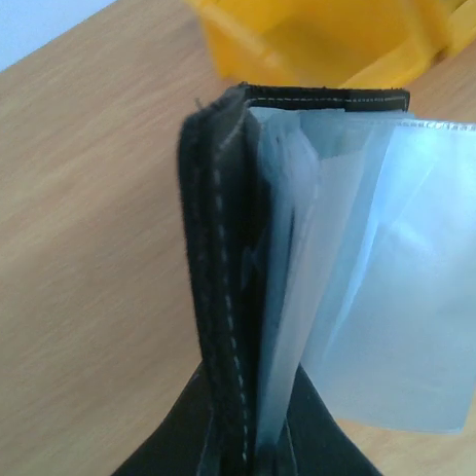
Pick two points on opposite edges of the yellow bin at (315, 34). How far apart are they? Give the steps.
Actual size ≈ 18.1 cm
Edge pixels: (206, 35), (426, 35)
Size in pixels = 426 - 206 = 220 px
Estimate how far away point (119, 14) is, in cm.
48.6
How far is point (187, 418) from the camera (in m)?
0.06
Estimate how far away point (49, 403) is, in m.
0.27
